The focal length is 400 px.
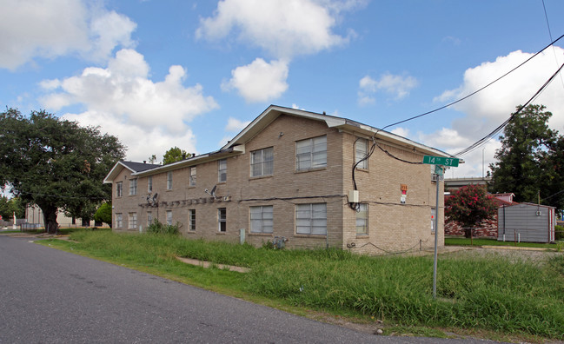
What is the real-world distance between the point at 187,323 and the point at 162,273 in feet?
22.5

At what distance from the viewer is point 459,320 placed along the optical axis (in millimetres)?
6449

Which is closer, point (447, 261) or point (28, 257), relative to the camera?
point (447, 261)

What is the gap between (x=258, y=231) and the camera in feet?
61.4

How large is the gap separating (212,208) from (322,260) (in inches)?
424

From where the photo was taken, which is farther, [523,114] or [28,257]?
[523,114]

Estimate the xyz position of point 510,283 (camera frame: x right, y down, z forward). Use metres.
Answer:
(4.46, 2.18, 7.76)

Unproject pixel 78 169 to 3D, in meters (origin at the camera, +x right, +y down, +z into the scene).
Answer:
(-22.33, -0.24, 43.72)

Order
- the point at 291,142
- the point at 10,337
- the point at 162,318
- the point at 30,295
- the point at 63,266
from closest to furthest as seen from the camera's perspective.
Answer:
the point at 10,337, the point at 162,318, the point at 30,295, the point at 63,266, the point at 291,142

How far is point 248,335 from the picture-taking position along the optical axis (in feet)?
19.2

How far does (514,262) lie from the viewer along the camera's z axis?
371 inches

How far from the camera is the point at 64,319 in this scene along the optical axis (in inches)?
263

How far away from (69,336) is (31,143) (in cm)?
4389

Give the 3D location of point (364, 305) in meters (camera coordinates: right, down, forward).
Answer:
(1.50, 2.43, 7.25)

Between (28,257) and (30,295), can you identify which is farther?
(28,257)

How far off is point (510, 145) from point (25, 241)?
141 feet

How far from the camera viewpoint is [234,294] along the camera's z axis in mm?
9266

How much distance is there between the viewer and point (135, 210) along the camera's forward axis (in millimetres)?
31031

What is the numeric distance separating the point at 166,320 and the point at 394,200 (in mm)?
13010

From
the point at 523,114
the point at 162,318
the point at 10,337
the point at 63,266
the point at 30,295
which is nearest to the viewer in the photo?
the point at 10,337

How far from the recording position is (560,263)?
9.11m

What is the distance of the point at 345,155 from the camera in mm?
15133

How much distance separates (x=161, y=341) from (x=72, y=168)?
42.9 meters
